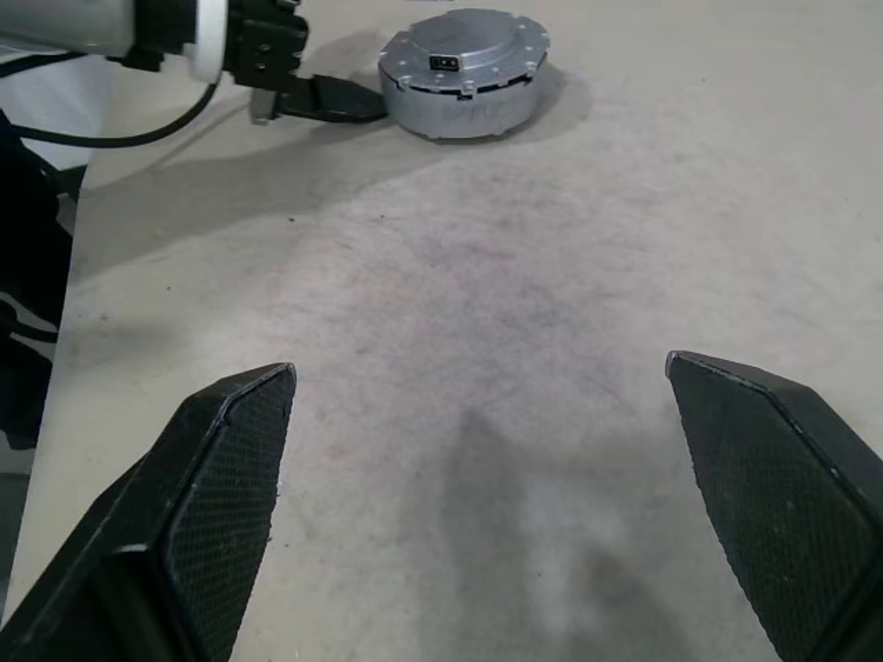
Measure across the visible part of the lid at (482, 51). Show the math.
Actual size ~ 9.0 cm
Edge pixels: (386, 45), (546, 56)
Size in pixels = sqrt((546 - 386)**2 + (56 - 45)**2) = 160 px
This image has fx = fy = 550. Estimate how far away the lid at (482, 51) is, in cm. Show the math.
Distance = focal length * actual size / size in pixels = 550 * 9.0 / 160 = 30.9 cm
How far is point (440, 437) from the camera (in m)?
0.190
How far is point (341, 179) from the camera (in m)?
0.291
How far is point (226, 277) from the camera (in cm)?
25.3
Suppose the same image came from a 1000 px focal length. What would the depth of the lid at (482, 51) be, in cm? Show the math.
Distance = focal length * actual size / size in pixels = 1000 * 9.0 / 160 = 56.2 cm
